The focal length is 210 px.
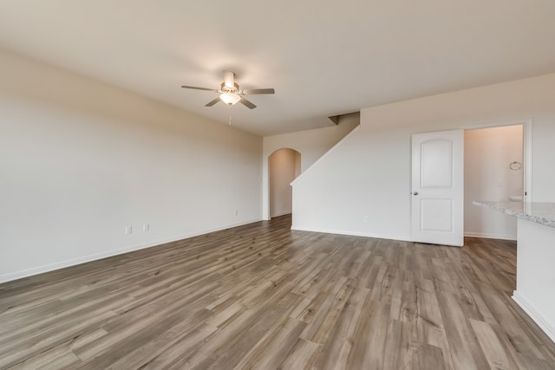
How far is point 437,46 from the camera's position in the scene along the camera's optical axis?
2344 millimetres

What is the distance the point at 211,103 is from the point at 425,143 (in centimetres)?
382

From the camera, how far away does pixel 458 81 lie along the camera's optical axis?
10.4ft

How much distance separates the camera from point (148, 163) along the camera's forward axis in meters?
3.78

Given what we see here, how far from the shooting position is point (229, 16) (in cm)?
192

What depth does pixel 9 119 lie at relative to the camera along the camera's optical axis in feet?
8.00

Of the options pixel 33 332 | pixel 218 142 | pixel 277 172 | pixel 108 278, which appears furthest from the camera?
pixel 277 172

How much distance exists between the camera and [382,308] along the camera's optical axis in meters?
1.87

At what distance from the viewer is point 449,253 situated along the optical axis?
131 inches

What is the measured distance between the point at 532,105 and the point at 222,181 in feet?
19.0

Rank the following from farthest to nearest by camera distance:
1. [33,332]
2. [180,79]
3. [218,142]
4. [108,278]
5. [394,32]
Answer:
[218,142], [180,79], [108,278], [394,32], [33,332]

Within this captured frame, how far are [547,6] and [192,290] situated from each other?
4253mm

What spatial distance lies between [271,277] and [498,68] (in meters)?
4.09

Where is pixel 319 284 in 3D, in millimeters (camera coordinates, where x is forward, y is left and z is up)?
(2336, -472, -1119)

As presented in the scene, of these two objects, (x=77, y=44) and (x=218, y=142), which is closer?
(x=77, y=44)

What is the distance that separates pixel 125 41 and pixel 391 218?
4892mm

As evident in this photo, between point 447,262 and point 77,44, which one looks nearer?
point 77,44

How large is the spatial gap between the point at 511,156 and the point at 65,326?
692 centimetres

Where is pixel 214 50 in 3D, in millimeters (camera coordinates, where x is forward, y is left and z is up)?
(2410, 728, 1556)

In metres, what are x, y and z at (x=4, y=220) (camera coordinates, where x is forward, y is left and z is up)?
(2.41, 3.15, -0.41)

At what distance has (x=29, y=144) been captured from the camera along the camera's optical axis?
2.56 m

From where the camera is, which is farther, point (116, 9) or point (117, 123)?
point (117, 123)

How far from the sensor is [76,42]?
2.27 meters
